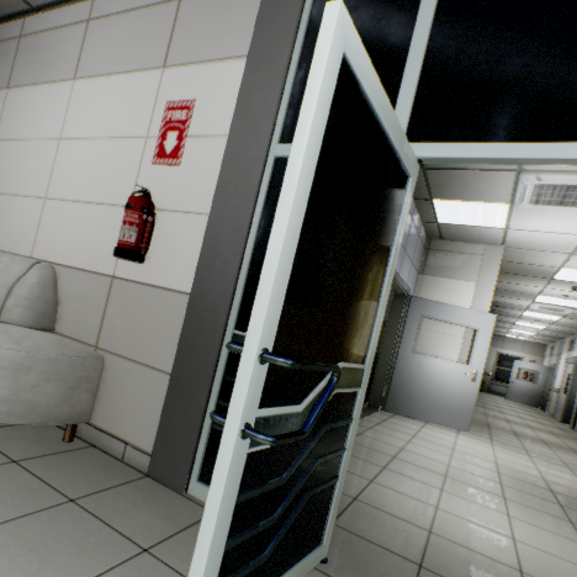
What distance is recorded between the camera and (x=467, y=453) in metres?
5.10

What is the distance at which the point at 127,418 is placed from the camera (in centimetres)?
242

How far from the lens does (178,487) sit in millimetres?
2139

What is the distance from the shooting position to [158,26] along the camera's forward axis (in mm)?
2941

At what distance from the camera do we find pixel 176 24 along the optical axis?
286cm

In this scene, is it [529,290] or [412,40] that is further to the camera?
[529,290]

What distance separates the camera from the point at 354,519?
7.68ft

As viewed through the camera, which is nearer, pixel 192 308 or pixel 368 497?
pixel 192 308

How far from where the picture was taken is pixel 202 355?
2.23m

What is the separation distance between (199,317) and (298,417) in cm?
112

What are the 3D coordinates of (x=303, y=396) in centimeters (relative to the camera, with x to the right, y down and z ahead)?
(5, 40, 141)

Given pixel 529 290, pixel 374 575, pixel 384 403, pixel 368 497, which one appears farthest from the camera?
pixel 529 290

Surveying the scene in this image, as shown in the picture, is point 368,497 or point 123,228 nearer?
point 123,228

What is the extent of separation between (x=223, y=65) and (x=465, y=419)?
6403mm

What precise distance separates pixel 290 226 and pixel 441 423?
259 inches

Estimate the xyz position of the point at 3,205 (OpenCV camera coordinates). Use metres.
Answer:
(-2.54, -0.73, 3.44)

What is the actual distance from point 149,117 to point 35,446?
7.49ft

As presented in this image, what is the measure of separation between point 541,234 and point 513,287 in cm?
437

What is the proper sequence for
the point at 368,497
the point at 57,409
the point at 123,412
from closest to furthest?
the point at 57,409 < the point at 123,412 < the point at 368,497

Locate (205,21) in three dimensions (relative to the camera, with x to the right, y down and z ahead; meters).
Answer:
(-0.56, -1.76, 2.74)

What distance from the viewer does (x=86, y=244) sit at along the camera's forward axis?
2.87 m

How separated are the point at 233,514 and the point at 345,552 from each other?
3.76 feet

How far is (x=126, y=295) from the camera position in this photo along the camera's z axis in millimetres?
2612
